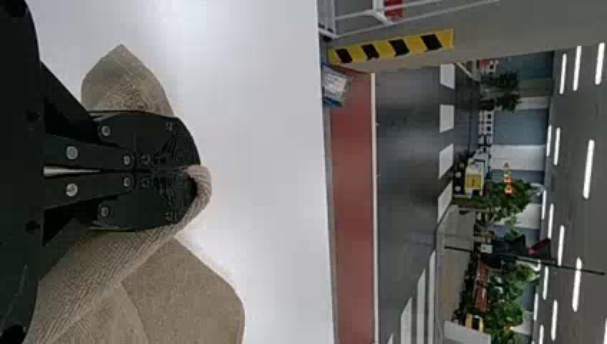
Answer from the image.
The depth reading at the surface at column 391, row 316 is 13 ft.
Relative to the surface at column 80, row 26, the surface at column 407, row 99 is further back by 12 ft.
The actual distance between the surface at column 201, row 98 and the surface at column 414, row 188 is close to 15 ft.
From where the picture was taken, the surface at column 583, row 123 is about 24 ft away.
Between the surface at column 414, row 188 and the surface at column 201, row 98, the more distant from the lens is the surface at column 414, row 188.
